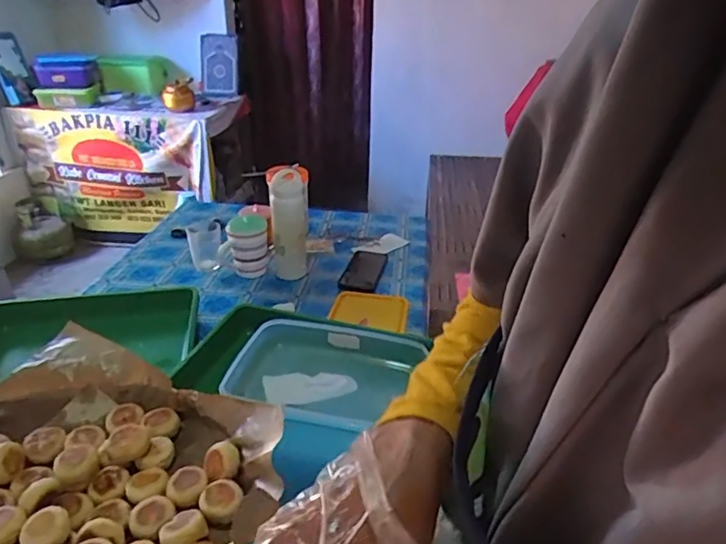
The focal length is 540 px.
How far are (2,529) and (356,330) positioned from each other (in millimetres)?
489

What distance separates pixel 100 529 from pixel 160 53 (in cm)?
252.1

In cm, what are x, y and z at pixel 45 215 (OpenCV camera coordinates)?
(-142.3, -25.4, 243.8)

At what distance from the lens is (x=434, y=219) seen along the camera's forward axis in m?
2.074

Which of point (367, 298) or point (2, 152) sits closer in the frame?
point (367, 298)

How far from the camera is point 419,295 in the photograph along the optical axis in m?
1.063

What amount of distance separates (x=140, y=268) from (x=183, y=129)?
1.362 meters

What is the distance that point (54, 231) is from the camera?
2445 millimetres

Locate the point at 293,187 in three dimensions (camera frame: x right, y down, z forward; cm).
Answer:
(-13.4, -16.4, 105.2)

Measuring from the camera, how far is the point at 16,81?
2.384m

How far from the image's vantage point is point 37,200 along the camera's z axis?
7.915 ft

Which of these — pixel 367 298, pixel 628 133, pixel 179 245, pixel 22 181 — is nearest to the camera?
pixel 628 133

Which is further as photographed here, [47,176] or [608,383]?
[47,176]

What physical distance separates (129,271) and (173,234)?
0.645 ft

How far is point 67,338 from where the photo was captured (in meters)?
0.659

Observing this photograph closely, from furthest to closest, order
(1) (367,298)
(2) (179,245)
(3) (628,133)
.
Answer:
(2) (179,245) > (1) (367,298) > (3) (628,133)

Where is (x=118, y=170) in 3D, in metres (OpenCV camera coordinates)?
(-1.098, -0.456, 2.444)

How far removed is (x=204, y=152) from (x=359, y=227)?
4.563 feet

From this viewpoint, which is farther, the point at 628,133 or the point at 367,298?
the point at 367,298

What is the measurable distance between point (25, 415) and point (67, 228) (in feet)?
7.148

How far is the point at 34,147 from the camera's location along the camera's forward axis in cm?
242.1

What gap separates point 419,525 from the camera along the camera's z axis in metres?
0.278

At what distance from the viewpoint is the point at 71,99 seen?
2387 millimetres
